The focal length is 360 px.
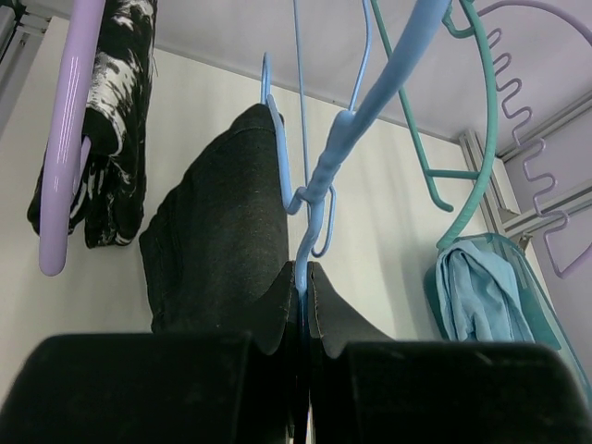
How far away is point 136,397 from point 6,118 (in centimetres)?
65.7

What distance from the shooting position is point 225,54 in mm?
726

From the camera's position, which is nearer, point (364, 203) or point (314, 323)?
point (314, 323)

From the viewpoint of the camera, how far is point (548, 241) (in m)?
0.910

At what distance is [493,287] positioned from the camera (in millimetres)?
577

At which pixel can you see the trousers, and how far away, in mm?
(222, 231), 249 mm

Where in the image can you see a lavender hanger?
[69, 139]

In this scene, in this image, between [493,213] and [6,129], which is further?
[493,213]

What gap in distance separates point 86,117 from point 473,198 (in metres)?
0.287

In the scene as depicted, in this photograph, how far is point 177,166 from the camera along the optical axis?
1.931 ft

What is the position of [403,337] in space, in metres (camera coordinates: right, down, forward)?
(0.179, 0.200, 0.627)

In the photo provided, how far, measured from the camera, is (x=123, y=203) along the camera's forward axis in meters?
0.354

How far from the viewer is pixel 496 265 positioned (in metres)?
0.696

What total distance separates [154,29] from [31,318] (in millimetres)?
354

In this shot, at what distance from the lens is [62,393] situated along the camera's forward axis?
1.21 inches

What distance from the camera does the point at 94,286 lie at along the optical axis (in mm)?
462

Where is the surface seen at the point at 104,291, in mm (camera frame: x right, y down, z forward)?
(-254, 90, 464)

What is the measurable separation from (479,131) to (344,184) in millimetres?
500
